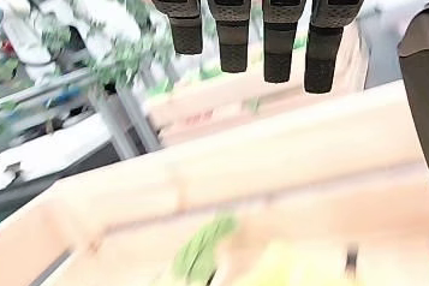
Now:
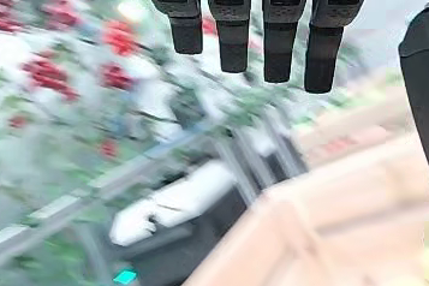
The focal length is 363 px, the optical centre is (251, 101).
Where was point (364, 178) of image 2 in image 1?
[156, 179]
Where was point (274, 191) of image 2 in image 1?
[62, 183]
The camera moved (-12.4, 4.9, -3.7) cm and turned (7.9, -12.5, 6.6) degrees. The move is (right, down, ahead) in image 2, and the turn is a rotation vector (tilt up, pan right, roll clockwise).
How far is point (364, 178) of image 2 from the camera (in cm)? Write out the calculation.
Match in image 1: (156, 179)
Lens distortion: small
With the camera's turn undone = (156, 179) rotated by (-7.9, 12.5, -6.6) degrees = (248, 236)
Shift in x = 248 - 364 = -116 px
Pixels from centre = 248 - 251 = -3 px
Depth = (focal length * move right - pixels from centre * move ahead) / shift = (363 * (-12.4) - (-3) * (-3.7)) / (-116) = (-4501.2 - 11.1) / (-116) = -4512.3 / (-116) = 38.9 cm
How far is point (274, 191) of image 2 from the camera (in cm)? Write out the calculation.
Match in image 1: (62, 183)
Lens distortion: small
With the camera's turn undone = (62, 183) rotated by (-7.9, 12.5, -6.6) degrees = (161, 245)
Shift in x = 161 - 274 = -113 px
Pixels from centre = 161 - 251 = -90 px
Depth = (focal length * move right - pixels from centre * move ahead) / shift = (363 * (-12.4) - (-90) * (-3.7)) / (-113) = (-4501.2 - 333) / (-113) = -4834.2 / (-113) = 42.8 cm
